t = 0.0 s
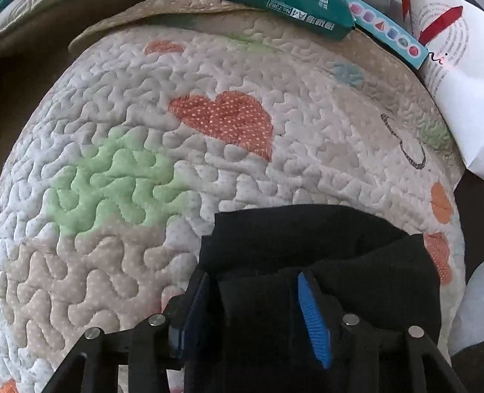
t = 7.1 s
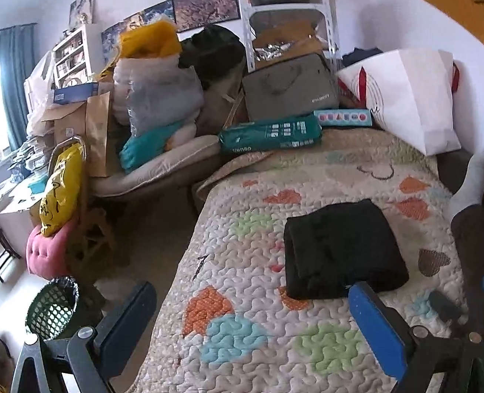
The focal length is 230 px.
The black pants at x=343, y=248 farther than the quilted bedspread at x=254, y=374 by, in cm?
10.3 cm

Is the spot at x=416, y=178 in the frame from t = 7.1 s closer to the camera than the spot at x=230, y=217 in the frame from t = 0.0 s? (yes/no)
no

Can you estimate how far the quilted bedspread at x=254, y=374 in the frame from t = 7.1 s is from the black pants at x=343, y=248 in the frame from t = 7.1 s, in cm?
22.5 cm

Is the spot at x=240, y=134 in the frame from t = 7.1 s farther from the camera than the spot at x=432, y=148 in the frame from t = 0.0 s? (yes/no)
yes

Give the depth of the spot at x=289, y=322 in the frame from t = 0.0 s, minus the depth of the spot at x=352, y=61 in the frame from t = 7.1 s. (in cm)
-50.7 cm

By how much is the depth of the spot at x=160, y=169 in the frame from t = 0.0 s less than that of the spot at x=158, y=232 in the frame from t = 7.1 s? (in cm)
92.9 cm

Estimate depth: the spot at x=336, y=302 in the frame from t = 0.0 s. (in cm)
8.0 cm

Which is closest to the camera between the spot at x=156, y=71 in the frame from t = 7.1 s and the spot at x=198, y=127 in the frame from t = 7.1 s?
the spot at x=156, y=71 in the frame from t = 7.1 s

